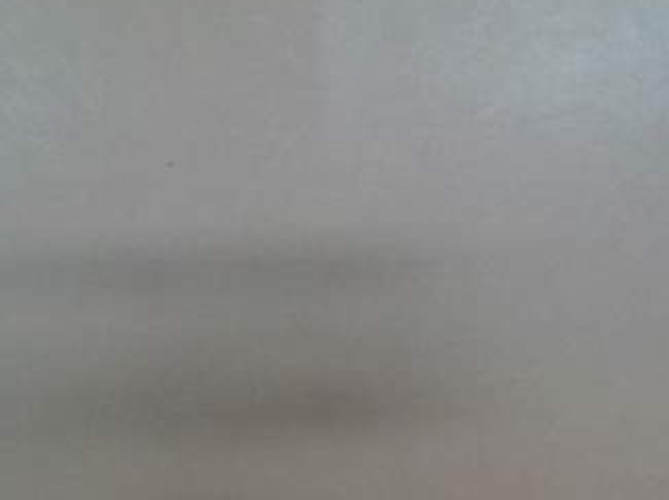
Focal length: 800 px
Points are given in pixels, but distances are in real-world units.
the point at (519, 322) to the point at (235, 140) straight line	236 millimetres
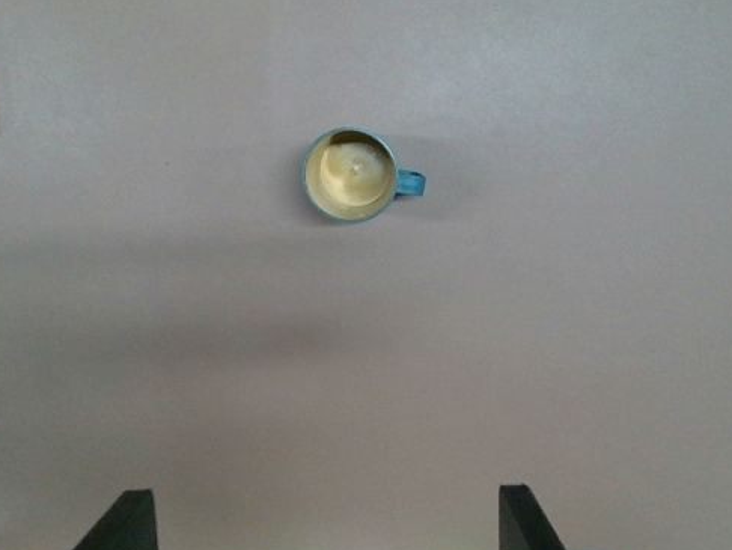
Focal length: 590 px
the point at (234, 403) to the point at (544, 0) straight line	526 millimetres
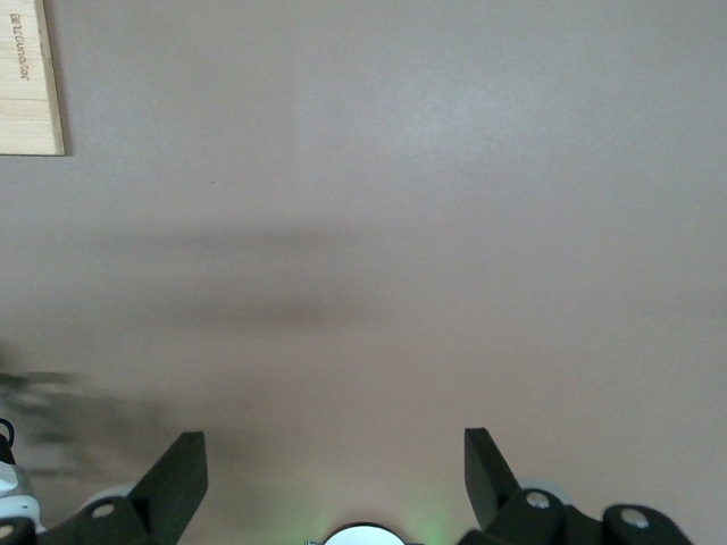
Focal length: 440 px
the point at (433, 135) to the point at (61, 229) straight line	497 millimetres
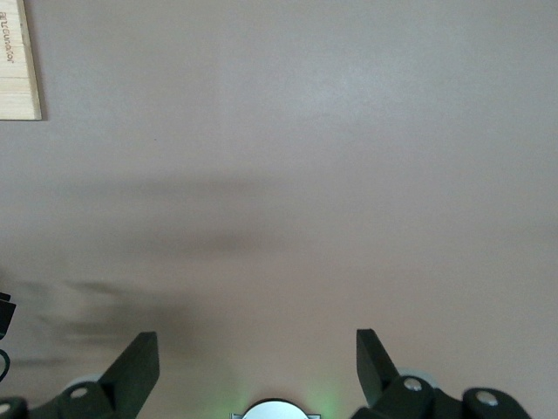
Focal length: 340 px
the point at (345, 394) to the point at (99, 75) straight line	743 millimetres
